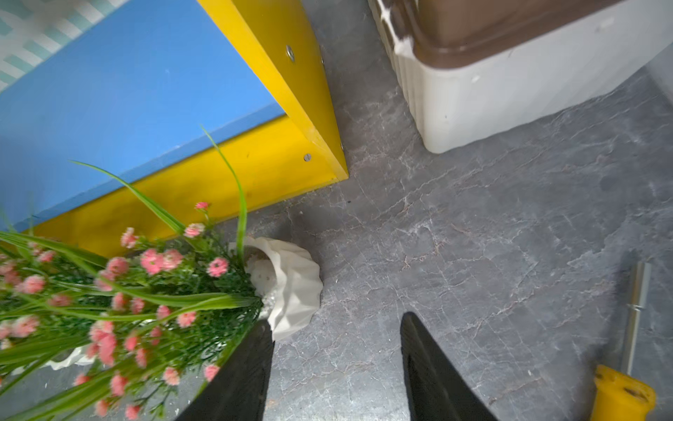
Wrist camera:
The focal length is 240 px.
### Under 40 centimeters from the camera, the spot at (397, 347)? (yes/no)
yes

### Judging from the image, how far is the spot at (397, 347) from the spot at (264, 393)? Roughly is fine.
About 17 centimeters.

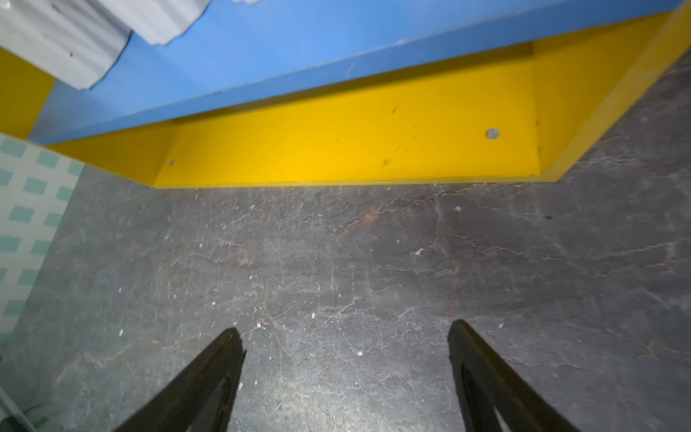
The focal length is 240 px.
### Under 7 centimeters from the camera, the spot at (260, 73)? (yes/no)
no

### Judging from the image, how far is the spot at (345, 110) from the spot at (349, 323)? Roughly is fine.
About 20 centimeters.

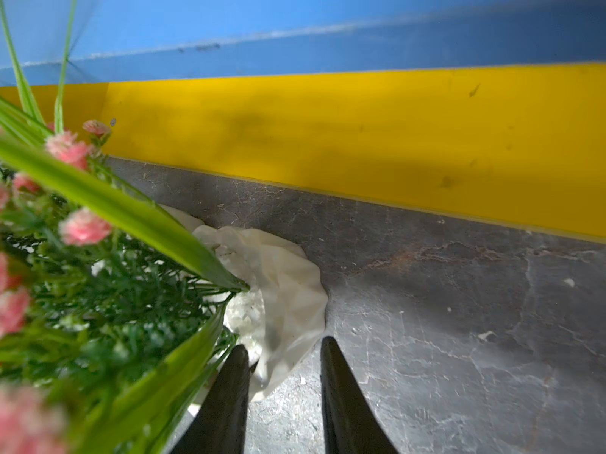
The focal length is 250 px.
### Under 9 centimeters from the camera, the spot at (210, 61)? (yes/no)
yes

### Judging from the image, how far is the spot at (413, 405) from the spot at (374, 364)? Roughly is fine.
About 3 centimeters.

